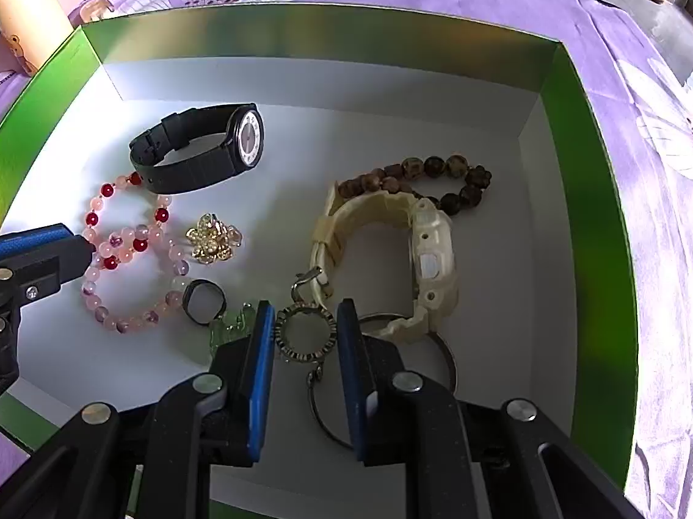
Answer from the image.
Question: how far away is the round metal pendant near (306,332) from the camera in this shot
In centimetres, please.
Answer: About 16 cm.

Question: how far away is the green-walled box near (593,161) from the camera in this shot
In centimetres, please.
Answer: About 11 cm.

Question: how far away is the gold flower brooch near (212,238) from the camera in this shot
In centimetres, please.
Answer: About 17 cm.

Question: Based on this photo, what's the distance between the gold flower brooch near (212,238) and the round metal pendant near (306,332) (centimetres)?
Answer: About 6 cm.

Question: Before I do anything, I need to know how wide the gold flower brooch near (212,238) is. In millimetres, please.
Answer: About 24 mm.

